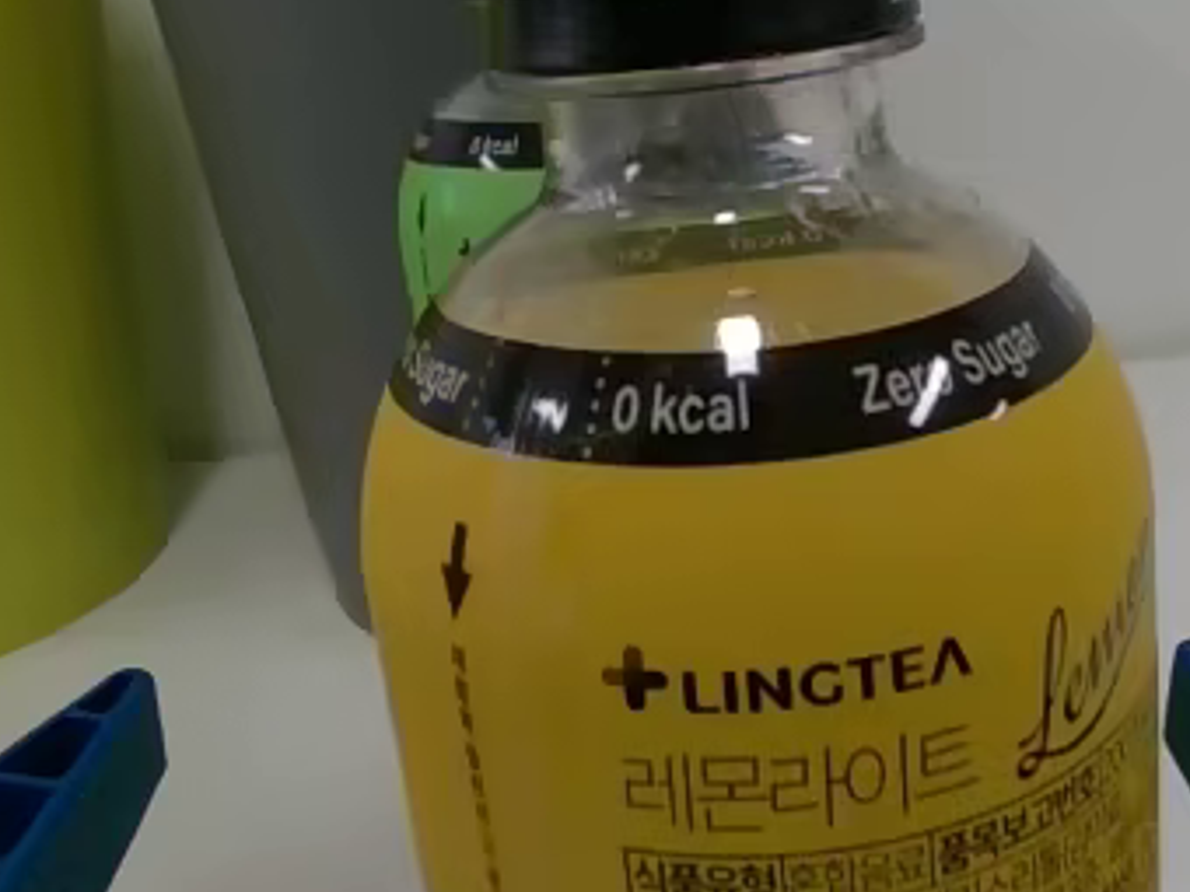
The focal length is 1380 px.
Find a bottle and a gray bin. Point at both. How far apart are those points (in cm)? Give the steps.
Bottle: at (768, 624), depth ≈ 8.3 cm
Gray bin: at (306, 1), depth ≈ 32.0 cm
Gap in the image plane ≈ 12.7 cm
Depth gap = 32.0 - 8.3 = 23.7 cm
Total distance = √(gap in the image plane² + depth gap²) = √(12.7² + 23.7²) = 26.9 cm
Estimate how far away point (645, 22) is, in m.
0.09
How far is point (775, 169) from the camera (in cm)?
9.4
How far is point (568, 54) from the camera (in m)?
0.09
